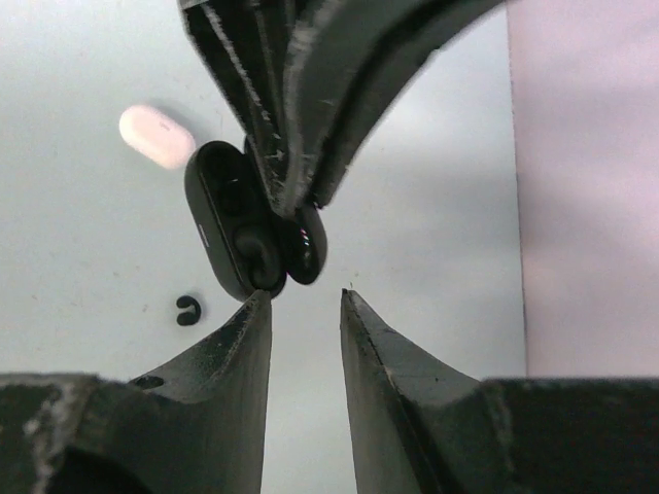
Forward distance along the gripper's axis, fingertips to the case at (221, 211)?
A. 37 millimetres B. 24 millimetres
A
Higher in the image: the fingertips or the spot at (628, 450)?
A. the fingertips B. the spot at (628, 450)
A
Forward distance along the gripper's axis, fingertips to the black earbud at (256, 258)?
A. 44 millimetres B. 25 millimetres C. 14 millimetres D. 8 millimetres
B
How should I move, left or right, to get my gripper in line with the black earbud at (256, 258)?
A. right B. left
B
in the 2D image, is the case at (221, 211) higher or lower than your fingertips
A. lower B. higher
B
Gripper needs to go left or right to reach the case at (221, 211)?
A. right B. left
B
